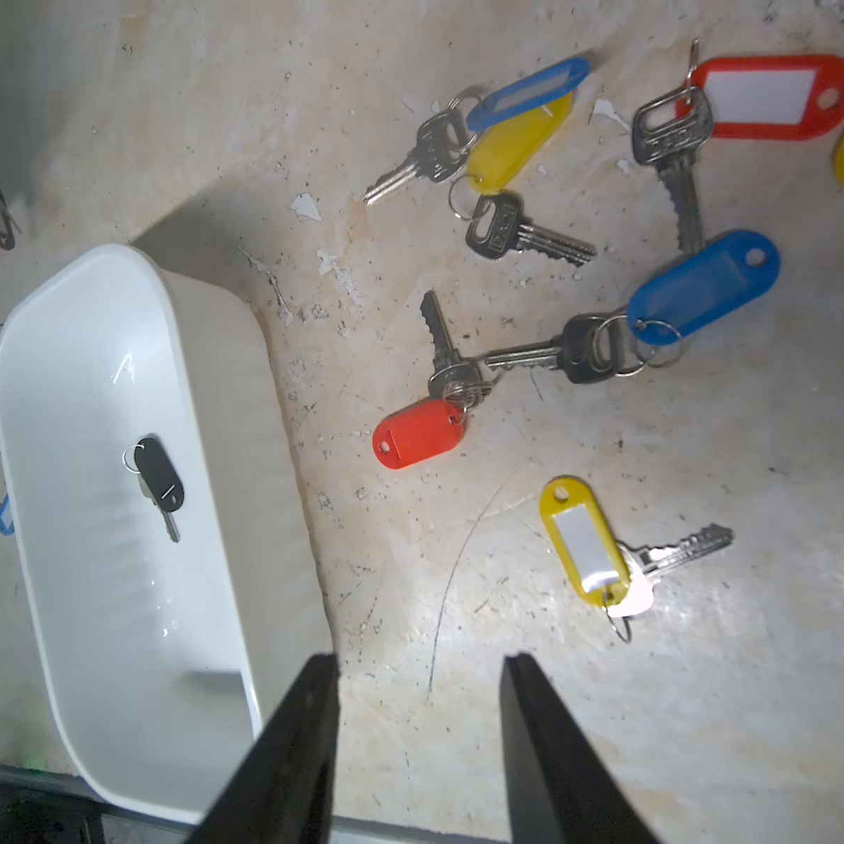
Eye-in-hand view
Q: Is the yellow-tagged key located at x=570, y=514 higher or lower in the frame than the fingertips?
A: higher
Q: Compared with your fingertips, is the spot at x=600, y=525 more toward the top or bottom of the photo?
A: top
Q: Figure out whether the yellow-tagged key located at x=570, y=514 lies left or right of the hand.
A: right
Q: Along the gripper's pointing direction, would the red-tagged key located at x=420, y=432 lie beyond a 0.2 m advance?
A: no
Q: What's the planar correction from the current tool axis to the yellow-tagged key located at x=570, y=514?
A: 0.066 m right, 0.028 m down
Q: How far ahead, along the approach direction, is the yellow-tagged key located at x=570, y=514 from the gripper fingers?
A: 0.089 m
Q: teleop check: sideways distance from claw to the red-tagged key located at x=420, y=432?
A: 0.008 m right
